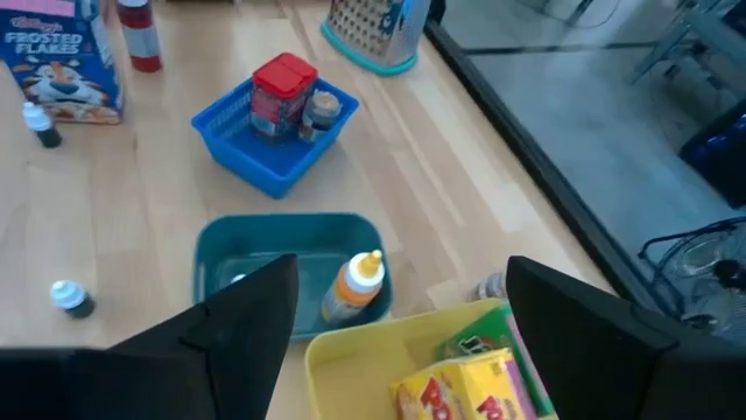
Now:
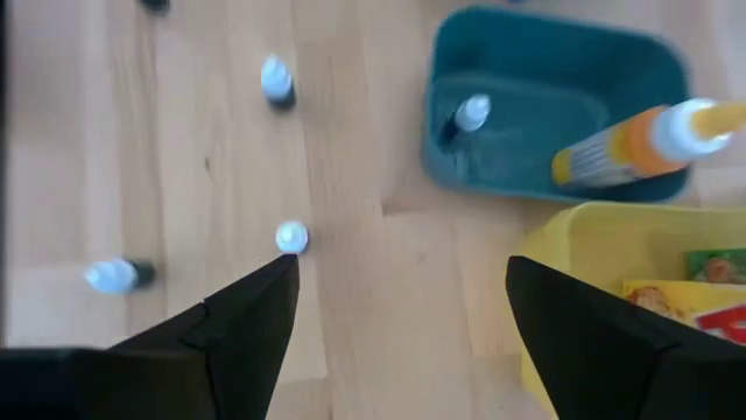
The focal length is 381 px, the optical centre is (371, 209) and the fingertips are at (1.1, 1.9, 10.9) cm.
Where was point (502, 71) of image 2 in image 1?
[265, 249]
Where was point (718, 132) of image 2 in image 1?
[375, 270]
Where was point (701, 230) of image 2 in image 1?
[434, 327]
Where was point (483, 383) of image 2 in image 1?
out of view
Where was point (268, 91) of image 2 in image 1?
[60, 305]
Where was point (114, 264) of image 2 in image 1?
out of view
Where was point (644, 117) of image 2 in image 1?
[343, 267]
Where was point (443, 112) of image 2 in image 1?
[222, 286]
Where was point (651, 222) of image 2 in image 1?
[389, 334]
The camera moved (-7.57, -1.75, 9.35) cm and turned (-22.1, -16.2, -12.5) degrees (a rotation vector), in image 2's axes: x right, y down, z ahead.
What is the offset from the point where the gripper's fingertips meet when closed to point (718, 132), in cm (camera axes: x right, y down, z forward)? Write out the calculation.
Same point in image 1: (375, 270)
Lens distortion: small
Corrected for the turn = (375, 270) rotated by (22.1, 16.2, 12.5) degrees = (490, 133)
Disparity in x = 490 - 718 = -228 px
Pixels from centre = 490 - 371 = 119 px
Depth = (focal length * move right - pixels from centre * move ahead) / disparity = (381 * (-7.57) - 119 * 9.35) / (-228) = (-2884.17 - 1112.65) / (-228) = -3996.82 / (-228) = 17.5 cm
Right of the camera: about 16.1 cm
Down from the camera: about -3.6 cm
Offset = (right, down, depth) - fingertips = (16.1, -3.6, 17.5) - (1.1, 1.9, 10.9) = (15.0, -5.5, 6.6) cm
Would closing now pinch that exact spot? no
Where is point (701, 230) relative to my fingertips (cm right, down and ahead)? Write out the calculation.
Same point in image 1: (434, 327)
Lens distortion: small
Corrected for the turn = (434, 327) rotated by (22.1, 16.2, 12.5) degrees = (535, 203)
Disparity in x = 535 - 701 = -166 px
Pixels from centre = 535 - 371 = 164 px
Depth = (focal length * move right - pixels from centre * move ahead) / disparity = (381 * (-7.57) - 164 * 9.35) / (-166) = (-2884.17 - 1533.4) / (-166) = -4417.57 / (-166) = 26.6 cm
Right of the camera: about 23.3 cm
Down from the camera: about 1.5 cm
Offset = (right, down, depth) - fingertips = (23.3, 1.5, 26.6) - (1.1, 1.9, 10.9) = (22.2, -0.4, 15.7) cm
Would closing now pinch that exact spot? no
